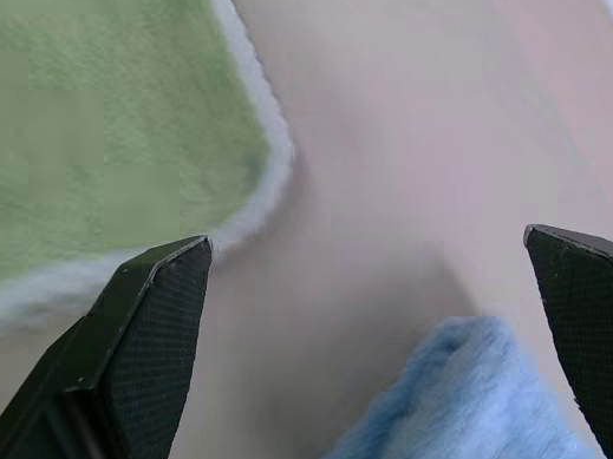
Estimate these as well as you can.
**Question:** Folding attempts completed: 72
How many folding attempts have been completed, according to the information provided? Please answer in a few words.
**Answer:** 72 folding attempts

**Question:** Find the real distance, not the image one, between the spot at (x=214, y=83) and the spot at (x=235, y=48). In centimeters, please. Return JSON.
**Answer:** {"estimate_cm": 2.3}

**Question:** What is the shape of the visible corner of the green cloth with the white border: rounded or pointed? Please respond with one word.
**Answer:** Rounded

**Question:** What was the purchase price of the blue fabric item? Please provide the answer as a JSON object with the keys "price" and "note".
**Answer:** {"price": null, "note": "The price cannot be determined from the photo."}

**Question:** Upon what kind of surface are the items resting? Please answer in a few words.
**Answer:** A plain, pale surface

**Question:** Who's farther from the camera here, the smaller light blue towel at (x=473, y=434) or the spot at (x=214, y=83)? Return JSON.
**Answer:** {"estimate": "spot at (x=214, y=83)"}

